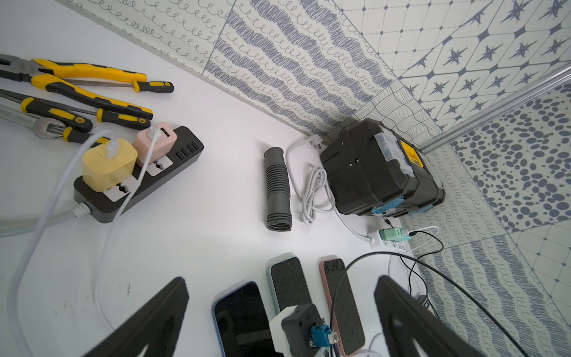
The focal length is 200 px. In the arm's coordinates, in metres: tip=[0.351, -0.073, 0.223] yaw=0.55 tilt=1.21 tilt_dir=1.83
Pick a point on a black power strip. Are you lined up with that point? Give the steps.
Black power strip: at (139, 172)
Spot straight below the gripper: (172, 315)
Gap right in the image ~ -0.086 m
Gap up in the image ~ 0.132 m
Image right, in the arm's axes = (cos(yaw), sin(yaw)) = (cos(0.55), sin(0.55)) = (0.853, 0.523)
Image up, in the arm's axes = (-sin(yaw), cos(yaw)) = (-0.523, 0.853)
Move = gap right * image right + gap up * image up = -0.086 * (0.853, 0.523) + 0.132 * (-0.523, 0.853) = (-0.142, 0.068) m
Goal = tip + move = (0.351, -0.073) + (-0.142, 0.068) = (0.209, -0.005) m
Length of the move = sqrt((-0.142)**2 + 0.068**2) = 0.157 m
Lined up (within 0.02 m)? 0.157 >= 0.02, so no
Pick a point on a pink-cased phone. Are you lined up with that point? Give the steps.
Pink-cased phone: at (341, 306)
Spot straight below the gripper: (172, 315)
Gap right in the image ~ 0.286 m
Gap up in the image ~ 0.023 m
Image right, in the arm's axes = (cos(yaw), sin(yaw)) = (cos(0.55), sin(0.55)) = (0.853, 0.523)
Image up, in the arm's axes = (-sin(yaw), cos(yaw)) = (-0.523, 0.853)
Move = gap right * image right + gap up * image up = 0.286 * (0.853, 0.523) + 0.023 * (-0.523, 0.853) = (0.232, 0.169) m
Goal = tip + move = (0.351, -0.073) + (0.232, 0.169) = (0.583, 0.096) m
Length of the move = sqrt(0.232**2 + 0.169**2) = 0.287 m
Lined up (within 0.02 m)? 0.287 >= 0.02, so no
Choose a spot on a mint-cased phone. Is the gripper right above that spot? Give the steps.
Mint-cased phone: at (291, 287)
Spot straight below the gripper: (172, 315)
Gap right in the image ~ 0.167 m
Gap up in the image ~ 0.042 m
Image right, in the arm's axes = (cos(yaw), sin(yaw)) = (cos(0.55), sin(0.55)) = (0.853, 0.523)
Image up, in the arm's axes = (-sin(yaw), cos(yaw)) = (-0.523, 0.853)
Move = gap right * image right + gap up * image up = 0.167 * (0.853, 0.523) + 0.042 * (-0.523, 0.853) = (0.120, 0.123) m
Goal = tip + move = (0.351, -0.073) + (0.120, 0.123) = (0.471, 0.050) m
Length of the move = sqrt(0.120**2 + 0.123**2) = 0.172 m
Lined up (within 0.02 m)? 0.172 >= 0.02, so no
